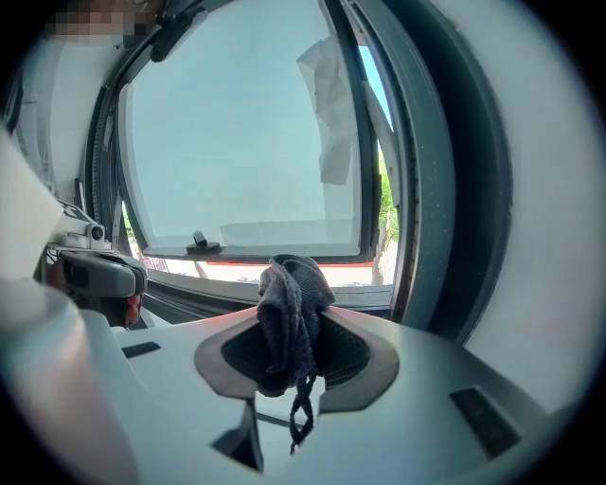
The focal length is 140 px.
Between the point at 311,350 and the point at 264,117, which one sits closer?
the point at 311,350

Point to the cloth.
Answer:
(290,314)

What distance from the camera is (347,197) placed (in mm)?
255

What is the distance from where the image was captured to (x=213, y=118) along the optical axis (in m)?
0.233

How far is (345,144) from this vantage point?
148 mm

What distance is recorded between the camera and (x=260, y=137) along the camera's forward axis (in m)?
0.239

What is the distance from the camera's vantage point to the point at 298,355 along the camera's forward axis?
7.4 centimetres

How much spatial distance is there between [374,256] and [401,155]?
200mm

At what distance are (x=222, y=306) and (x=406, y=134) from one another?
0.255 metres

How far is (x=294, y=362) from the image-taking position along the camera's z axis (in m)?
0.073

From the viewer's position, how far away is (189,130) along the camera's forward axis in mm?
248

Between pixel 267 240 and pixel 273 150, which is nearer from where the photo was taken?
pixel 273 150

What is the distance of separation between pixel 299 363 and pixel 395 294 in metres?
0.099

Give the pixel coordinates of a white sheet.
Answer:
(328,104)

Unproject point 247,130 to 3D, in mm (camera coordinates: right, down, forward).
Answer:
(-106, -217, 236)

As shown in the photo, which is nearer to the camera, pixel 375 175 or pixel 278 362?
pixel 278 362

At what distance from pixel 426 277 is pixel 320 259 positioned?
0.645 feet

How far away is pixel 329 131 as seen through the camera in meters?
0.173

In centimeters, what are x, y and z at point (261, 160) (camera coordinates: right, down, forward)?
(-7.7, -15.4, 25.7)
